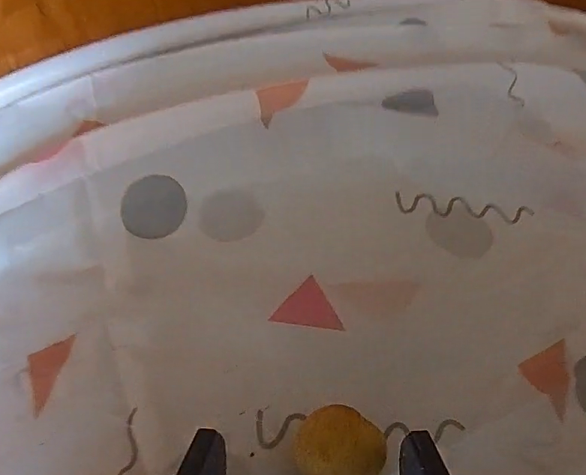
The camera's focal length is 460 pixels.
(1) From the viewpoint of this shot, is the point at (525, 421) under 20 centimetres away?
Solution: Yes
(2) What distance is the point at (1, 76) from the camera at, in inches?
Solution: Approx. 10.5 inches
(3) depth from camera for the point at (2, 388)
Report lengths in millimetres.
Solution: Approx. 146 millimetres
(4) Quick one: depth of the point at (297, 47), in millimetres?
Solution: Approx. 276 millimetres
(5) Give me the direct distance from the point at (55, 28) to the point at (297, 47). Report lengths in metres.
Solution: Approx. 0.164 metres
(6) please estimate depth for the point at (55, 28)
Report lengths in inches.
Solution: Approx. 10.3 inches
